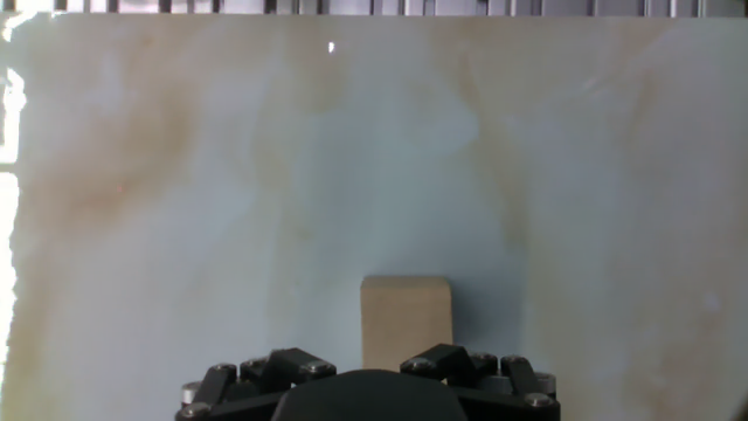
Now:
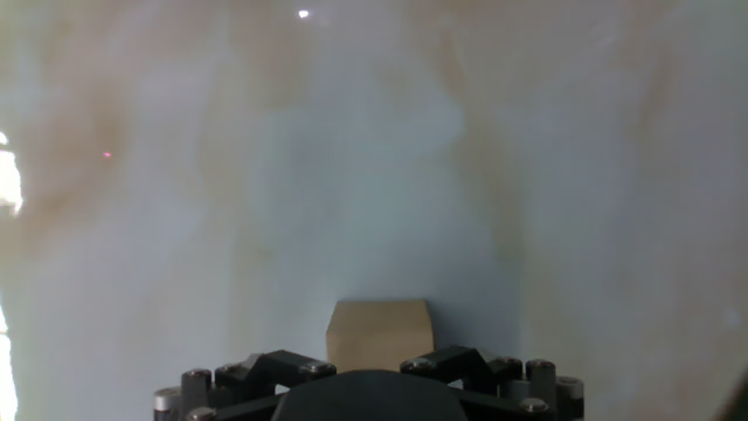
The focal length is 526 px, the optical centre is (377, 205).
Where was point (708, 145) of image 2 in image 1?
[691, 150]
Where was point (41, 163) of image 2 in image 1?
[114, 151]
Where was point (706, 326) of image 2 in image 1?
[695, 311]
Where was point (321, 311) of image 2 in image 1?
[351, 288]
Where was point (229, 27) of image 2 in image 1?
[282, 43]
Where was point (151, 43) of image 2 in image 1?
[216, 55]
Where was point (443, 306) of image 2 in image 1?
[459, 287]
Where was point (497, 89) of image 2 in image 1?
[507, 99]
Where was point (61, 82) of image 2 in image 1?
[137, 84]
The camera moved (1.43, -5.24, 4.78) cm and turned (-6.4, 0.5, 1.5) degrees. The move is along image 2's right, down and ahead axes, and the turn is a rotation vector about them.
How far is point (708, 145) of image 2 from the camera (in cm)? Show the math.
Match in image 1: (691, 150)
Lens distortion: small
With the camera's turn undone = (691, 150) rotated by (6.4, -0.5, -1.5) degrees = (688, 82)
Disparity in y = 82 - 145 = -63 px
Pixels from centre = 82 - 205 = -123 px
Depth = (focal length * move down - pixels from centre * move ahead) / disparity = (526 * (-5.24) - (-123) * 4.78) / (-63) = (-2756.24 - (-587.94)) / (-63) = -2168.3 / (-63) = 34.4 cm
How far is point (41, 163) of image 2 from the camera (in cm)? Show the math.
Match in image 1: (114, 151)
Lens distortion: small
With the camera's turn undone = (114, 151) rotated by (6.4, -0.5, -1.5) degrees = (101, 97)
Disparity in y = 97 - 163 = -66 px
Pixels from centre = 97 - 205 = -108 px
Depth = (focal length * move down - pixels from centre * move ahead) / disparity = (526 * (-5.24) - (-108) * 4.78) / (-66) = (-2756.24 - (-516.24)) / (-66) = -2240 / (-66) = 33.9 cm
